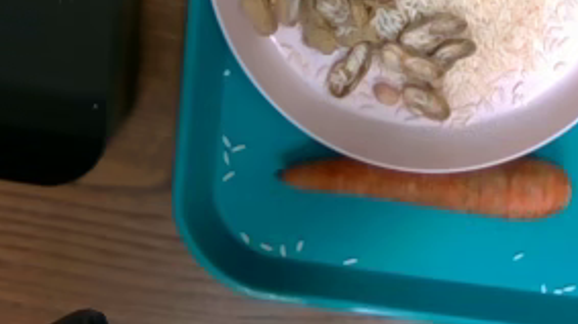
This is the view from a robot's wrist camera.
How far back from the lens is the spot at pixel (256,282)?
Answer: approximately 32.0 centimetres
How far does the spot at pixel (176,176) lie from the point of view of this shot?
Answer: approximately 30.6 centimetres
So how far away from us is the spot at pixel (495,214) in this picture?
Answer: approximately 28.1 centimetres
